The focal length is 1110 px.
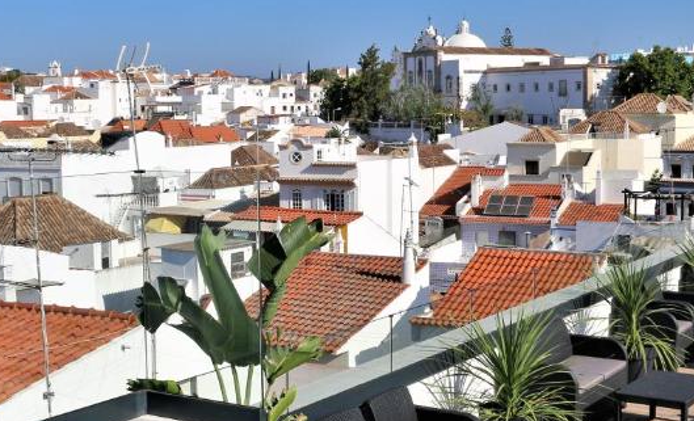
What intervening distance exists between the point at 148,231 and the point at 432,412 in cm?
435

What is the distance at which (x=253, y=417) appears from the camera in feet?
20.6

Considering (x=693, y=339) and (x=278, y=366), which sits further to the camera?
(x=693, y=339)

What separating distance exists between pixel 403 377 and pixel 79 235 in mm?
5313

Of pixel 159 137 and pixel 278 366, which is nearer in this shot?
pixel 278 366

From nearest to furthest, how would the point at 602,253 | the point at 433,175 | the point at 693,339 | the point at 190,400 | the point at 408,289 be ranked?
the point at 190,400 → the point at 693,339 → the point at 602,253 → the point at 408,289 → the point at 433,175

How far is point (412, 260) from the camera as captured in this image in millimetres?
16294

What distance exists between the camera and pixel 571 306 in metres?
8.43

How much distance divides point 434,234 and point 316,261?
23.2 metres

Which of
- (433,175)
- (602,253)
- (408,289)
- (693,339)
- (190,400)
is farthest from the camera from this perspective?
(433,175)

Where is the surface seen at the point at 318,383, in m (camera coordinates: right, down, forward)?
(-0.18, 1.10, 6.99)

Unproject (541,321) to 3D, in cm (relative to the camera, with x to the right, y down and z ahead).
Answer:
(124, 72, 714)

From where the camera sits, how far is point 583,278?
10456 mm

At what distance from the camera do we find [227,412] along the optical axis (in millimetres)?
6439

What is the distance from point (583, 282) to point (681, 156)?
3995 cm

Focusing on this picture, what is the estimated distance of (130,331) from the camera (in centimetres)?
886

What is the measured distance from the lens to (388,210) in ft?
126

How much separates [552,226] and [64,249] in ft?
70.7

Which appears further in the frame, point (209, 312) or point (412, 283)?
point (412, 283)

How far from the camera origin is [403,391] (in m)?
6.55

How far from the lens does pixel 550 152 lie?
47.0 metres

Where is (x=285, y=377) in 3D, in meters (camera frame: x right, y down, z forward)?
(-0.39, 1.05, 6.93)

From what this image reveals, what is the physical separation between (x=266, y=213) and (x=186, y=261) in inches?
697
